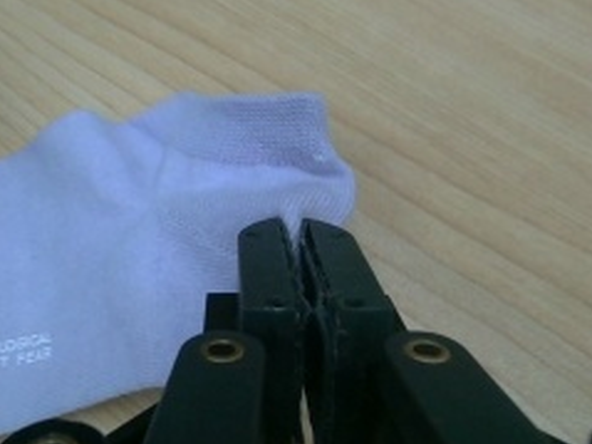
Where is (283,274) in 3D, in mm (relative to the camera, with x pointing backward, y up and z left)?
(-88, -8, 2)

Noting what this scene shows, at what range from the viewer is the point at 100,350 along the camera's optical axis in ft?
0.347

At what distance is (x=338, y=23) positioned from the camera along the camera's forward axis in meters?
0.180

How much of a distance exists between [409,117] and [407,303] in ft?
0.188

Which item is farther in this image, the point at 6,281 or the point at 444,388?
the point at 6,281

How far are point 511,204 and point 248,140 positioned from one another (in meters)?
0.069

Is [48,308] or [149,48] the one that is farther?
[149,48]

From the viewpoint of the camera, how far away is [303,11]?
0.605 feet

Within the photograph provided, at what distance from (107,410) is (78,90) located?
4.39 inches

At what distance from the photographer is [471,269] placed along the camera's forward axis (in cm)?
13.5

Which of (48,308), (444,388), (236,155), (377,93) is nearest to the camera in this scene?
(444,388)

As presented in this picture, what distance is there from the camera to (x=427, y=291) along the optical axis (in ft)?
0.433

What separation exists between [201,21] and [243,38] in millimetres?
18

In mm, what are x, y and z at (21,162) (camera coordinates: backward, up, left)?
(-150, 17, 80)

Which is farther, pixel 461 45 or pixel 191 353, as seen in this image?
pixel 461 45

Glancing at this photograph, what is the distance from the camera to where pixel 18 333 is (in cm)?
11.5

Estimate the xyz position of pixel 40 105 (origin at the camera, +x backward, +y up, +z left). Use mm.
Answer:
(-168, 38, 83)

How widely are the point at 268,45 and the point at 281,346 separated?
12.5 centimetres

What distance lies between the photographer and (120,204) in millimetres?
130

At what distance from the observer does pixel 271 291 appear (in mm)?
82

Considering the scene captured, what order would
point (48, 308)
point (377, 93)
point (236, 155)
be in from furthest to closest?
1. point (377, 93)
2. point (236, 155)
3. point (48, 308)

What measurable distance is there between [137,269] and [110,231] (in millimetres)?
16

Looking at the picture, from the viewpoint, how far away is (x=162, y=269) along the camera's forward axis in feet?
0.382
